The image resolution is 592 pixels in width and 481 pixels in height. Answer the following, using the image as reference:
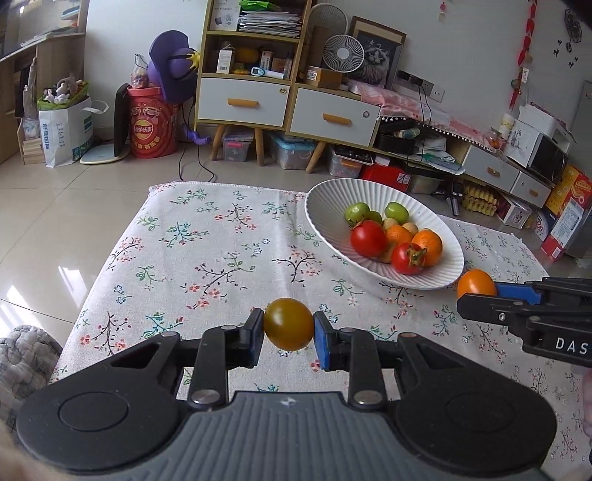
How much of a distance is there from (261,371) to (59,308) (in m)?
0.621

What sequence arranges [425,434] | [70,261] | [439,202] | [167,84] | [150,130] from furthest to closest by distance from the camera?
[439,202] > [150,130] > [167,84] > [70,261] > [425,434]

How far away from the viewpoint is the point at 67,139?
0.887 metres

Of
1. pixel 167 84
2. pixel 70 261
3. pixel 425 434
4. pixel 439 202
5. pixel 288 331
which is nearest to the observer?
pixel 425 434

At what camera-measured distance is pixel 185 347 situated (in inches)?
3.60

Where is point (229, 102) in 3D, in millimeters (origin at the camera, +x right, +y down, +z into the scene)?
(-220, -574, 923)

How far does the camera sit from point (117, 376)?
0.196 feet

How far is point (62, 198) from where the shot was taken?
2.561 ft

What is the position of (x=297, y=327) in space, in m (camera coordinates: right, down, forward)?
(0.005, 0.036, 0.132)

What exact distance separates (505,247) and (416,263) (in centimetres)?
34.9

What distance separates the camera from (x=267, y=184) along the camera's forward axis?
3.460ft

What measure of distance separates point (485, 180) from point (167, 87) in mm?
1585

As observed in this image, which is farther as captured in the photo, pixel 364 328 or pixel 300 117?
pixel 300 117

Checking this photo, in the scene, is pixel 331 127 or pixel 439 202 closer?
pixel 331 127

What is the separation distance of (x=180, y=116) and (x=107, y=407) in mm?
1301

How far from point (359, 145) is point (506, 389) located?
116.7cm

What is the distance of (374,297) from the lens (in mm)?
262

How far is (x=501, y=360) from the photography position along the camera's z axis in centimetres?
22.1

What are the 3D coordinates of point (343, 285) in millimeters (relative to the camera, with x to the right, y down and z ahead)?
(54, 32, 266)

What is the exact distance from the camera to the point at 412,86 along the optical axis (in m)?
1.092

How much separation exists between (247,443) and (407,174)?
1.324 m

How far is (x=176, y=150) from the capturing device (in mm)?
1137

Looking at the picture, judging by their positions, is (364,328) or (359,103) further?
(359,103)
